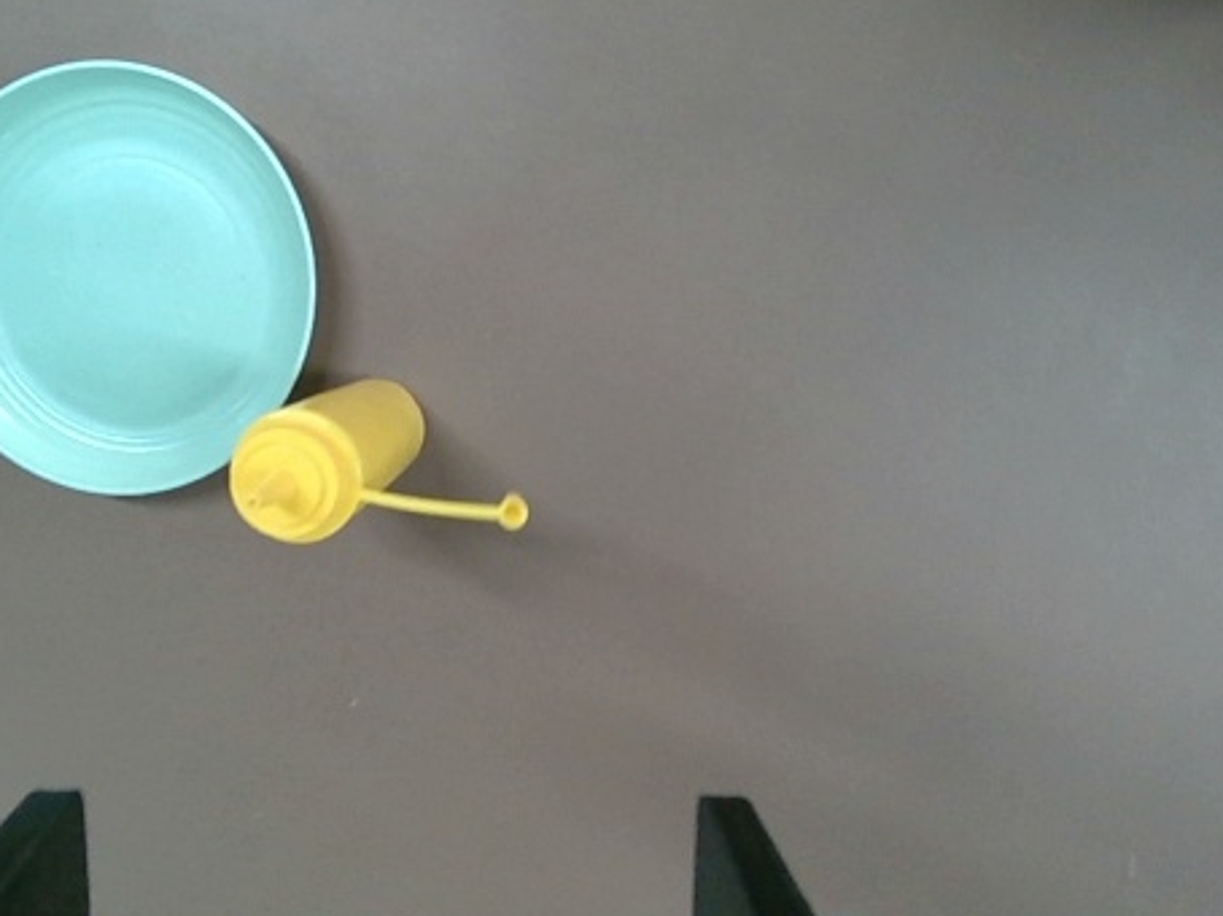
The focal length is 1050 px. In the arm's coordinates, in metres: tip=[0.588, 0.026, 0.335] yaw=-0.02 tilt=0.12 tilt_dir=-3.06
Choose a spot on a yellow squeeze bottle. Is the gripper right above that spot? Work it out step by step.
Yellow squeeze bottle: pixel (321, 456)
Where the gripper would land: (527, 475)
Error right in the image ≈ -0.061 m
Error up in the image ≈ 0.030 m
Image right, in the arm's axes = (cos(yaw), sin(yaw)) = (cos(-0.02), sin(-0.02)) = (1.000, -0.020)
Image up, in the arm's axes = (-sin(yaw), cos(yaw)) = (0.020, 1.000)
Move = error right × image right + error up × image up = -0.061 × (1.000, -0.020) + 0.030 × (0.020, 1.000) = (-0.060, 0.031) m
Target = tip + move = (0.588, 0.026) + (-0.060, 0.031) = (0.528, 0.057) m
Length of the move = √((-0.060)² + 0.031²) = 0.068 m
Lined up (within 0.02 m)? 0.068 ≥ 0.02, so no
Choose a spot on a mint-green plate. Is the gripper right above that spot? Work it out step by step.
Mint-green plate: pixel (114, 249)
Where the gripper would land: (527, 475)
Error right in the image ≈ -0.197 m
Error up in the image ≈ 0.109 m
Image right, in the arm's axes = (cos(yaw), sin(yaw)) = (cos(-0.02), sin(-0.02)) = (1.000, -0.020)
Image up, in the arm's axes = (-sin(yaw), cos(yaw)) = (0.020, 1.000)
Move = error right × image right + error up × image up = -0.197 × (1.000, -0.020) + 0.109 × (0.020, 1.000) = (-0.195, 0.113) m
Target = tip + move = (0.588, 0.026) + (-0.195, 0.113) = (0.393, 0.139) m
Length of the move = √((-0.195)² + 0.113²) = 0.225 m
Lined up (within 0.02 m)? 0.225 ≥ 0.02, so no
